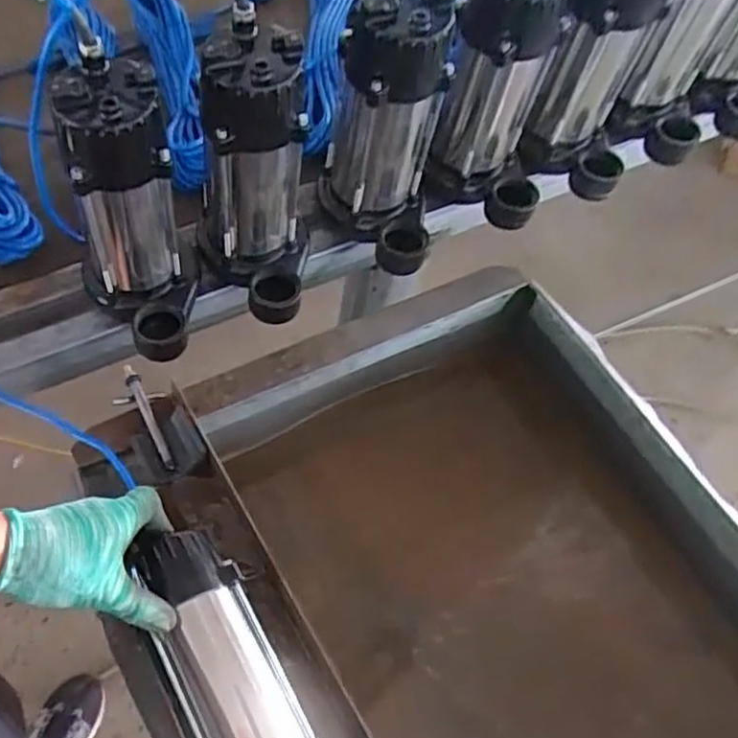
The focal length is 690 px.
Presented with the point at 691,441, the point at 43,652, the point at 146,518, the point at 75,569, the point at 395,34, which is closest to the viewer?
the point at 75,569

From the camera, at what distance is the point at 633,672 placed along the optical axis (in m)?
0.774

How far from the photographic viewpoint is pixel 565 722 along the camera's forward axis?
2.432ft

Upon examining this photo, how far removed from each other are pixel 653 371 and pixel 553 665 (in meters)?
1.235

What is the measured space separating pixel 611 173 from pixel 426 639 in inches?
23.43

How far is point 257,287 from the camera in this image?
0.764 m

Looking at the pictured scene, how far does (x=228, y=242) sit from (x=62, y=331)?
200 mm

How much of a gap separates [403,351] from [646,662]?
442mm

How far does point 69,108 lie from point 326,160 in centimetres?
33.6

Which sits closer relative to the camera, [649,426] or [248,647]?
[248,647]

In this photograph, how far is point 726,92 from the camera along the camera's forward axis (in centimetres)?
106.4

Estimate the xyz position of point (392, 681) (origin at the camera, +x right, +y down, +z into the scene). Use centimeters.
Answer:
(2.5, 36.8, 76.8)

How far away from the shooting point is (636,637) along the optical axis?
78.7cm

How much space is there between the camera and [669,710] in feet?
2.504

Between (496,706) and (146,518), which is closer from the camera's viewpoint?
(146,518)

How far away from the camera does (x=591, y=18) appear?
2.769ft

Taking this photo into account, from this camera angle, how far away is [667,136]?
99.2 centimetres

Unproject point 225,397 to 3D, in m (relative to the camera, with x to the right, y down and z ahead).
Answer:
(-0.154, 0.034, 0.714)

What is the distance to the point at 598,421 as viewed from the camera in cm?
92.6

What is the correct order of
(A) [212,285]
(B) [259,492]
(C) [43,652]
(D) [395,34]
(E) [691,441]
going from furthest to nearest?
1. (E) [691,441]
2. (C) [43,652]
3. (B) [259,492]
4. (A) [212,285]
5. (D) [395,34]

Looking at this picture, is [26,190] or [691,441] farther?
[691,441]

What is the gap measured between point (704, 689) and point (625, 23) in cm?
71.2

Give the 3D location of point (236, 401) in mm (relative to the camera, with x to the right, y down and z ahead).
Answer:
(-143, 38, 716)
